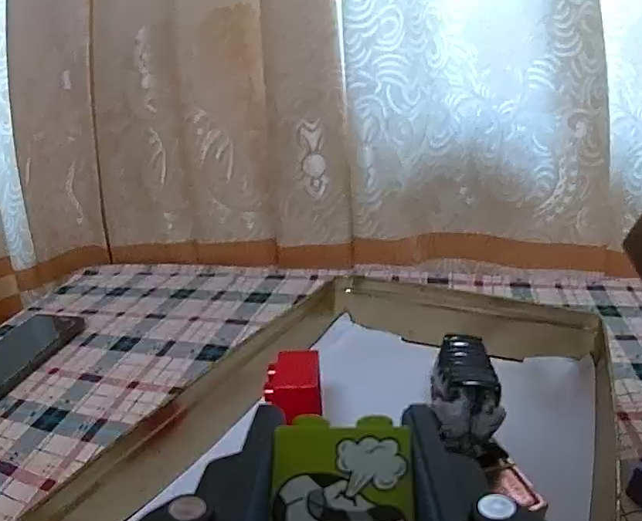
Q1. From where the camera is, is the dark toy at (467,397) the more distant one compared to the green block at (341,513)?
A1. yep

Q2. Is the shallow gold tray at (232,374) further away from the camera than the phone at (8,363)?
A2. nope

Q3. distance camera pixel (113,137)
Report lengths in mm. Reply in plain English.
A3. The distance between the lens and pixel (113,137) is 506 millimetres.

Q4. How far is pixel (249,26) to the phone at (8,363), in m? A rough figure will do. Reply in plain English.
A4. Measured point to point, pixel (249,26) and the phone at (8,363) are 0.39 metres apart.

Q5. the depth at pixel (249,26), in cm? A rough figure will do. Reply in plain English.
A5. Relative to the camera, pixel (249,26) sits at a depth of 44 centimetres.

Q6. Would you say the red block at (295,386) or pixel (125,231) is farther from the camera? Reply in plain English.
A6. Of the pair the red block at (295,386) and pixel (125,231), the one farther out is pixel (125,231).

